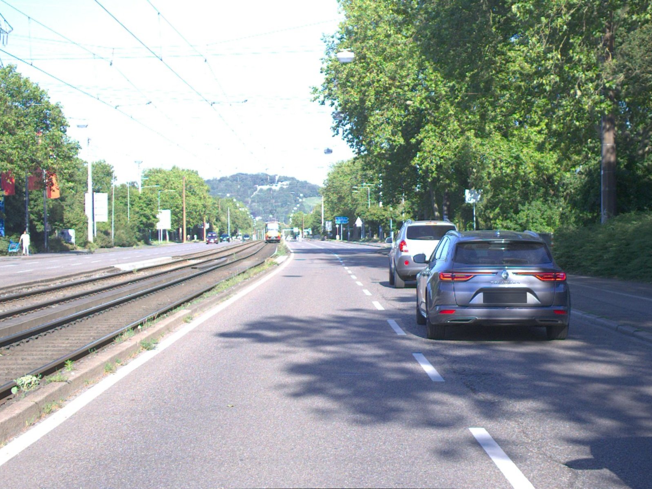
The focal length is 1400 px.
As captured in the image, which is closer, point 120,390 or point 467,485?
point 467,485

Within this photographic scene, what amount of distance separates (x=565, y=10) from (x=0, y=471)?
26.4m

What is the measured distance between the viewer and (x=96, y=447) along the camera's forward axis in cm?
965

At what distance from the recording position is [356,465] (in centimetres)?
880

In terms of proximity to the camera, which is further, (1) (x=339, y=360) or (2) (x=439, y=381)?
(1) (x=339, y=360)

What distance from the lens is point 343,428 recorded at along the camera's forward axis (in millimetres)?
10444

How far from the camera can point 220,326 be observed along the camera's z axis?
20.8m

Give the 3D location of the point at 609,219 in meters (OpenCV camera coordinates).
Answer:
(9.09, -0.82, 44.83)

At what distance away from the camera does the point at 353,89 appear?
76922 mm

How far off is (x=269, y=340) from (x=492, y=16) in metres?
28.1

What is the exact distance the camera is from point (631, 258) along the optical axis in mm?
37396

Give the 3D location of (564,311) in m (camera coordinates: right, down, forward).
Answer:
(2.87, 0.80, 16.81)

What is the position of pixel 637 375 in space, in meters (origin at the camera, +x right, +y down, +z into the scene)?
(3.20, 1.33, 14.34)

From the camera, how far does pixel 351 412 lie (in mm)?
11294

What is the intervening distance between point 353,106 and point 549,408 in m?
66.3

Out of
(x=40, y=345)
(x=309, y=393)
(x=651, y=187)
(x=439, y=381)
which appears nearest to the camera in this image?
(x=309, y=393)

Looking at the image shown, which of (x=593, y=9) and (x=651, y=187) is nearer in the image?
(x=593, y=9)

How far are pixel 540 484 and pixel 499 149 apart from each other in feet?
226

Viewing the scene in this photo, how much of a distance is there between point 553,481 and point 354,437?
1.89 m

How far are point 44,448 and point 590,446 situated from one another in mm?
3768

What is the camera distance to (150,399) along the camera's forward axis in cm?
1211

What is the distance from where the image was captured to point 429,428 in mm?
10494

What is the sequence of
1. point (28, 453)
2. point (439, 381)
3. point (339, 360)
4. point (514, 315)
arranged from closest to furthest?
point (28, 453) < point (439, 381) < point (339, 360) < point (514, 315)
